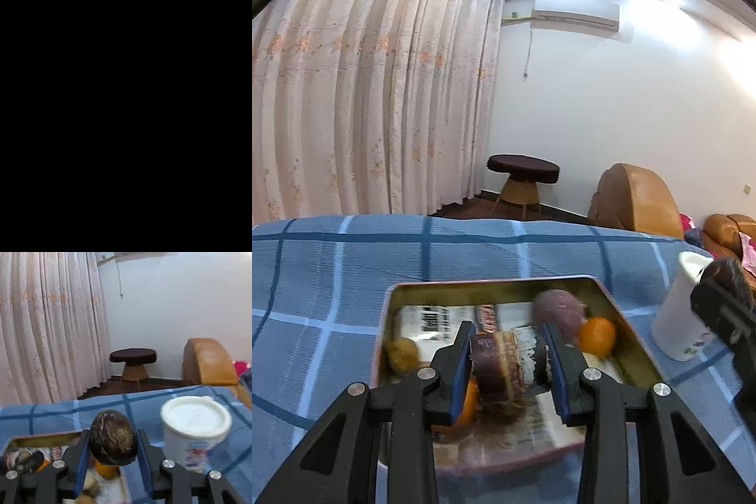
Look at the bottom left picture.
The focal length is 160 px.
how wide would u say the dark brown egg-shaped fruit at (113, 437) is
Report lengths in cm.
3.2
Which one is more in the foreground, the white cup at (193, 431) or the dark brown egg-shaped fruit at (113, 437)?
dark brown egg-shaped fruit
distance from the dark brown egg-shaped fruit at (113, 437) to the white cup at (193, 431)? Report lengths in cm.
10.7
